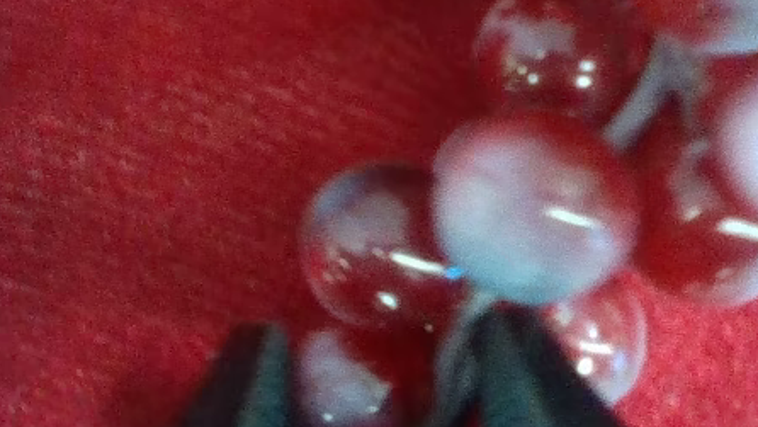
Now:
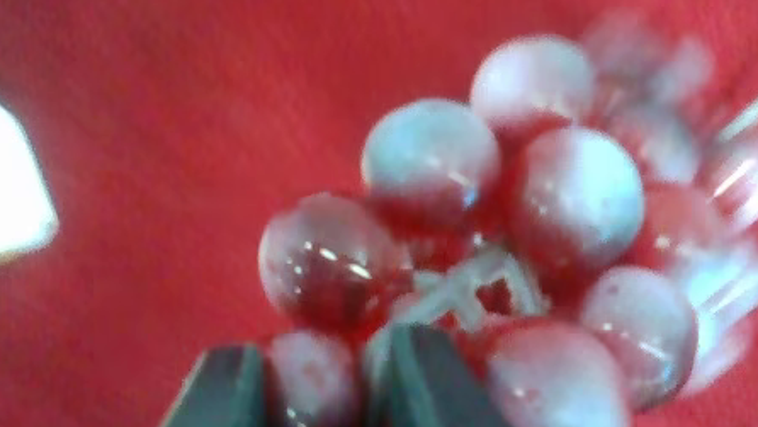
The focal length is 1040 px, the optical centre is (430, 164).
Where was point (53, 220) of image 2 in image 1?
out of view
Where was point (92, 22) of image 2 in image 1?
out of view
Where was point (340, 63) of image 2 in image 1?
out of view
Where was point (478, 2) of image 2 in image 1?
out of view
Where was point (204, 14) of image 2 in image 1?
out of view
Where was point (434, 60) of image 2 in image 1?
out of view
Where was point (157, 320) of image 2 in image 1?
out of view
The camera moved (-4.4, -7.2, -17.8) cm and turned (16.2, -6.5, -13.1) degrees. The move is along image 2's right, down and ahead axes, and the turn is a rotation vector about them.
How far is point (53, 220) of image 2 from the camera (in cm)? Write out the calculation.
In image 1: out of view, so can't triangulate
Depth ≈ 32.2 cm
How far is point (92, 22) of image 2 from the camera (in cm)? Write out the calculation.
In image 1: out of view, so can't triangulate
Depth ≈ 32.2 cm
